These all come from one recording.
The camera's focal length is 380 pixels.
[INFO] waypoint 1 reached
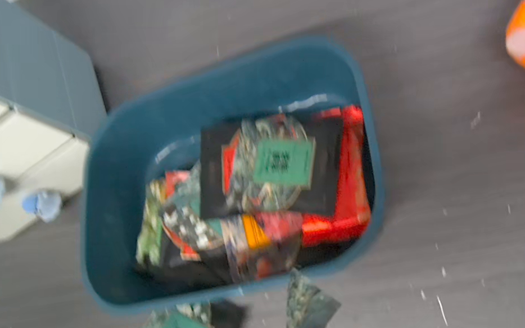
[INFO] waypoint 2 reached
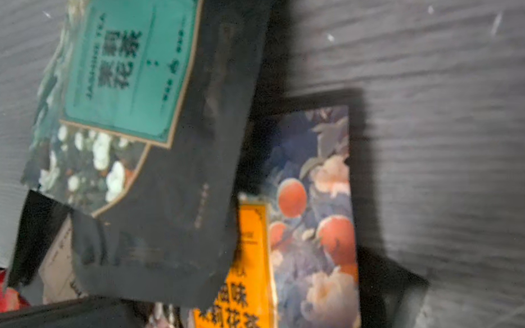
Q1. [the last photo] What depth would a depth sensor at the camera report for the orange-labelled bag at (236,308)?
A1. It's 9.4 centimeters away.

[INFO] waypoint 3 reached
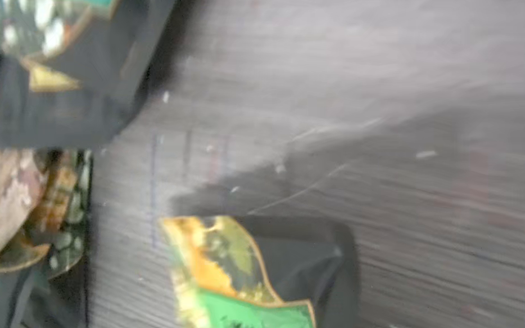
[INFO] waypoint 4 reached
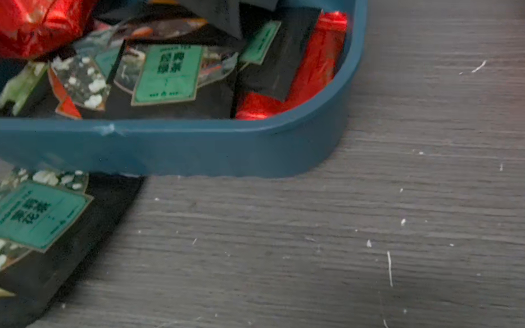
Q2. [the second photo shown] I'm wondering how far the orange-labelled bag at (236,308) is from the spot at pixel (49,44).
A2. Estimated: 12.3 centimeters.

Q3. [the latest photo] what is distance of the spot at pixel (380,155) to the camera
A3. That's 20.7 centimeters.

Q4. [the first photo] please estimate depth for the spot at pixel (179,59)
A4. I'd estimate 44.3 centimeters.

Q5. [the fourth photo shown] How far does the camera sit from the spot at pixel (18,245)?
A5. 21.3 centimeters or so.

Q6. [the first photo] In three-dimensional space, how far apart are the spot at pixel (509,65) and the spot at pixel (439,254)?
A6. ~14.7 centimeters

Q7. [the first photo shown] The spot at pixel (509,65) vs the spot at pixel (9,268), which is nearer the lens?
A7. The spot at pixel (509,65) is closest.

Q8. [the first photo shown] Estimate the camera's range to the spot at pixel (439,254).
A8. Somewhere near 25.6 centimeters.

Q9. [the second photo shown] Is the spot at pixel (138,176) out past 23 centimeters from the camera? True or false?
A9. False

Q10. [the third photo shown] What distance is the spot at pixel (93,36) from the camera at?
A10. About 13.0 centimeters.

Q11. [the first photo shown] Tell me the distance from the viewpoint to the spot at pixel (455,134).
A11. Its depth is about 27.4 centimeters.

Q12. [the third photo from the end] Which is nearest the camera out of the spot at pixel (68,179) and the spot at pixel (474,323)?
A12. That would be the spot at pixel (474,323).

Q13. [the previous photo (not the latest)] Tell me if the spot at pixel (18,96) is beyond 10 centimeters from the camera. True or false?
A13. True

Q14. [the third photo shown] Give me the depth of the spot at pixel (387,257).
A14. 10.7 centimeters or so.

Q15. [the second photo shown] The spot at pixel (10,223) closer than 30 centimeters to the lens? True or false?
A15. True

